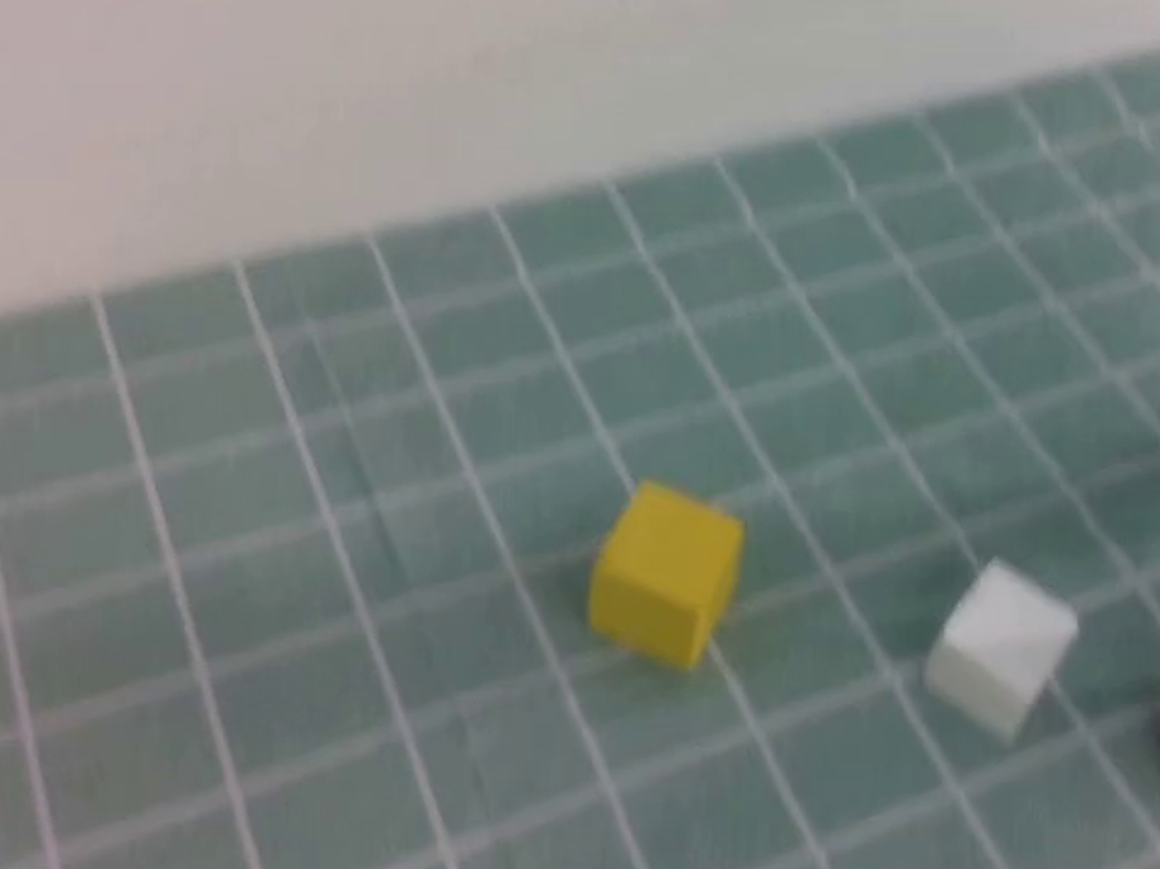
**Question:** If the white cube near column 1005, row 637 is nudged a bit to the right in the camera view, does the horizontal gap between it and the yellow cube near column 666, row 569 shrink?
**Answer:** no

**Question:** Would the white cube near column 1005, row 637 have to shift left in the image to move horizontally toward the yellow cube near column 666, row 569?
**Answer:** yes

